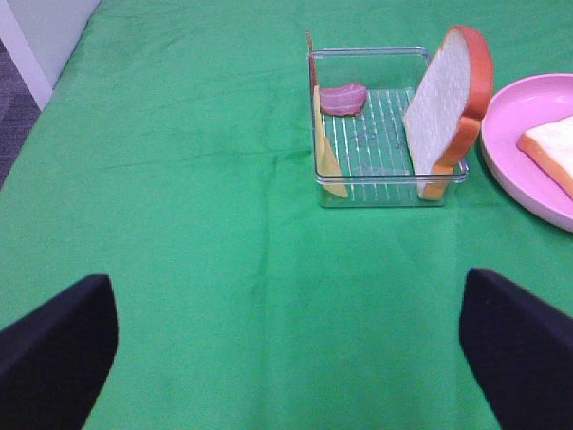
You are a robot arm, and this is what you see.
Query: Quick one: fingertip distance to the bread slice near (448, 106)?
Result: Around 0.323 m to the bread slice near (448, 106).
